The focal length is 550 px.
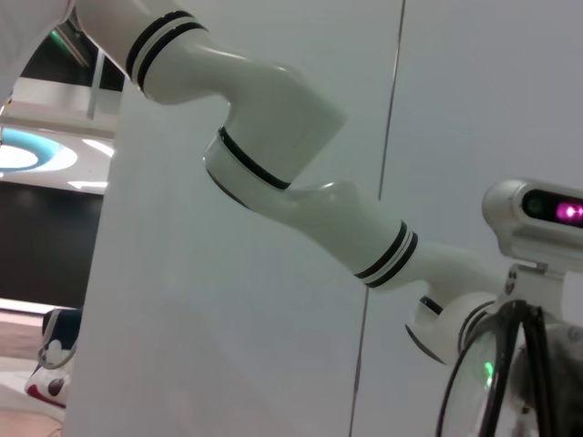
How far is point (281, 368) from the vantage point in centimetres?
75.9

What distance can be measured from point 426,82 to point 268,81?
18.42 inches

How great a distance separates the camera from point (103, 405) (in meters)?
0.751

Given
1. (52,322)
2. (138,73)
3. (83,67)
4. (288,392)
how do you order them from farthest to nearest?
(83,67) > (52,322) > (288,392) > (138,73)

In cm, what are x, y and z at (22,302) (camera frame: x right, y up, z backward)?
(-189.2, -56.7, -382.6)

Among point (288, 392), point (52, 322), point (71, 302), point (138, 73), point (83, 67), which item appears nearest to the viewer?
point (138, 73)

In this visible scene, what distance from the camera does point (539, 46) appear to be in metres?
0.817

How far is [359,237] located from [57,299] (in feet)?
12.679

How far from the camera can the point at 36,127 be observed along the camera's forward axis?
2286 mm

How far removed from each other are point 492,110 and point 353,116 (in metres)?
0.202

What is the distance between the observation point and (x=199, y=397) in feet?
2.470

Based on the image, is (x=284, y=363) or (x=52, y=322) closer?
(x=284, y=363)

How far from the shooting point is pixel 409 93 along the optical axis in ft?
2.640

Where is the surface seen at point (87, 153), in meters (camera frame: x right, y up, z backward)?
(-1.081, 0.345, -2.863)

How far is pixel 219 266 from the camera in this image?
30.40 inches

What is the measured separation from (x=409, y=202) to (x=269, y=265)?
0.220 meters

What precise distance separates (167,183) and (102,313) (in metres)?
0.200

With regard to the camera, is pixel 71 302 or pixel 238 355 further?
pixel 71 302

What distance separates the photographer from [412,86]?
805 millimetres

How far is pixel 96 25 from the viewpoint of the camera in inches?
15.83

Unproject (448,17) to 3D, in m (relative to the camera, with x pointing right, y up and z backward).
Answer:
(0.221, 0.297, -0.815)

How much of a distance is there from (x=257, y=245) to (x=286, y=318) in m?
0.109

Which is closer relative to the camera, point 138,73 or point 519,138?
point 138,73
